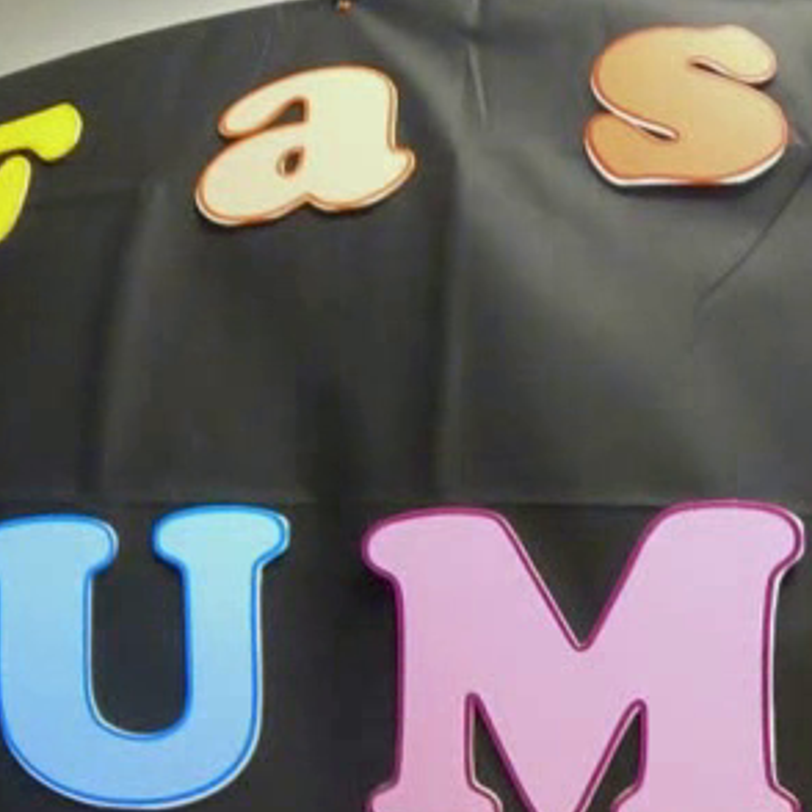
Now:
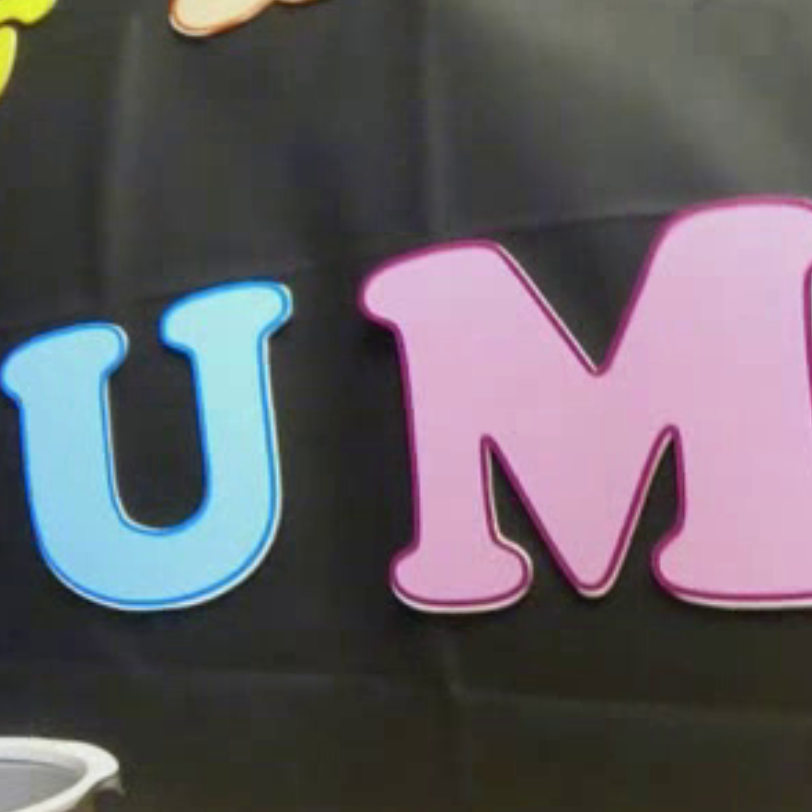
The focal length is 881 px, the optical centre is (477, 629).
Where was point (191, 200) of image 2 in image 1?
[197, 403]
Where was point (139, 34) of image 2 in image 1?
[161, 204]
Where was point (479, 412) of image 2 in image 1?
[467, 672]
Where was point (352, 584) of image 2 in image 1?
[324, 804]
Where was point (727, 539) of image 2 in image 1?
[678, 797]
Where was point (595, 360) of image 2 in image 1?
[578, 637]
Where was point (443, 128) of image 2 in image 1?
[459, 381]
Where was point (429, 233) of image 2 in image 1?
[435, 491]
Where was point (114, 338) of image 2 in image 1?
[104, 537]
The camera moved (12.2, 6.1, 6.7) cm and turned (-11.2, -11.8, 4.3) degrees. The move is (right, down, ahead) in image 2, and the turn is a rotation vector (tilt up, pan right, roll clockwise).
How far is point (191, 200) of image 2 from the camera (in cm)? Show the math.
Match in image 1: (197, 403)
Lens distortion: too large to triangulate
Estimated depth ≈ 61.6 cm
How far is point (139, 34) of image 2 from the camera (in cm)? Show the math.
Match in image 1: (161, 204)
Lens distortion: too large to triangulate
Estimated depth ≈ 60.7 cm
